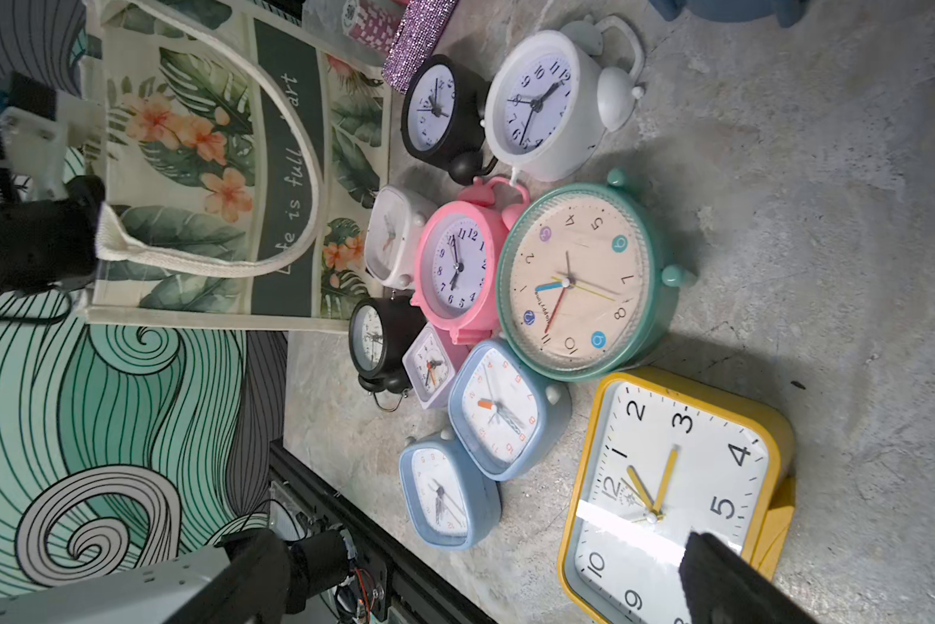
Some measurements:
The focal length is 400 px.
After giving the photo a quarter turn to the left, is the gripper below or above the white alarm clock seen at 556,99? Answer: below
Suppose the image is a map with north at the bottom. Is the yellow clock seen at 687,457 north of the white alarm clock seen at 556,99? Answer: yes
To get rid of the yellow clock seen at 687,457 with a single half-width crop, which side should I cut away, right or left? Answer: right
